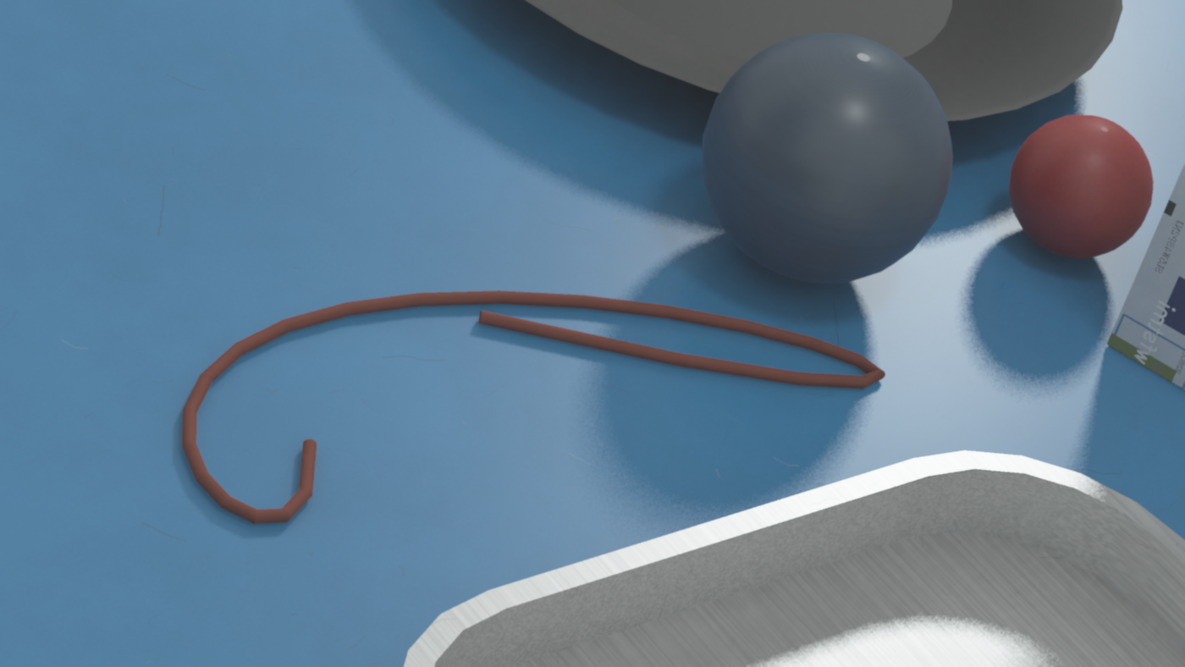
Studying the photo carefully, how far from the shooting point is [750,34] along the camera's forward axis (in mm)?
1155

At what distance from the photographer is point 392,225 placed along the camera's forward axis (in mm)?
1046

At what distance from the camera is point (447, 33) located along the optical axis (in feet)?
3.683

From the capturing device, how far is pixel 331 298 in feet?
3.331

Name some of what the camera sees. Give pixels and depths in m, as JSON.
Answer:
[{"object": "ball", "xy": [827, 157], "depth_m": 1.028}]

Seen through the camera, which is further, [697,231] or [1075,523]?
[697,231]

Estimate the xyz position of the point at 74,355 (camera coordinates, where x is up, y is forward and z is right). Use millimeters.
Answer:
(-5, 972, -126)

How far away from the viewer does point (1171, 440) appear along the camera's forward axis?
1.060m

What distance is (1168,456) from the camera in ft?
3.460

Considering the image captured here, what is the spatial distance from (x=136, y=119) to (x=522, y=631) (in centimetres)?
21.4

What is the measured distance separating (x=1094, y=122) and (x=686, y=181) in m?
0.114

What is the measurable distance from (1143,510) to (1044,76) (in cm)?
19.6

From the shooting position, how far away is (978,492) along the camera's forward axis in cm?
99.3

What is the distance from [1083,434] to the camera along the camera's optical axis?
1052 millimetres

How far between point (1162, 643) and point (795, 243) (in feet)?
0.470

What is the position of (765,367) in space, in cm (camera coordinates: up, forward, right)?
(-0.9, 103.4, 4.5)

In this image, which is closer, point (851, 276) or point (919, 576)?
point (919, 576)

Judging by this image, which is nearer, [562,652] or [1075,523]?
[562,652]
